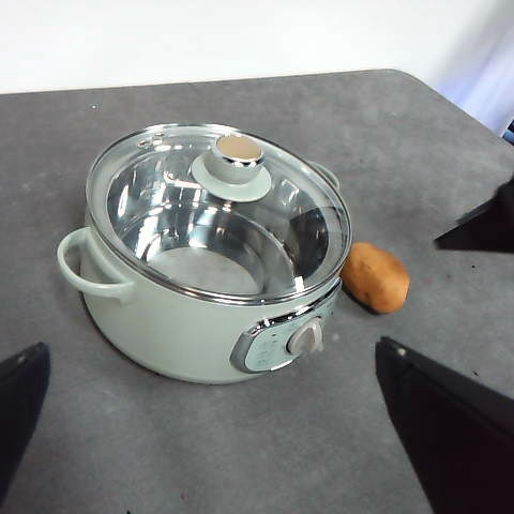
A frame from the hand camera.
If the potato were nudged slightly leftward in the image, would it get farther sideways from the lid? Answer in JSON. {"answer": "no"}
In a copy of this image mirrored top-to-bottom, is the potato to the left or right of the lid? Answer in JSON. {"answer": "right"}
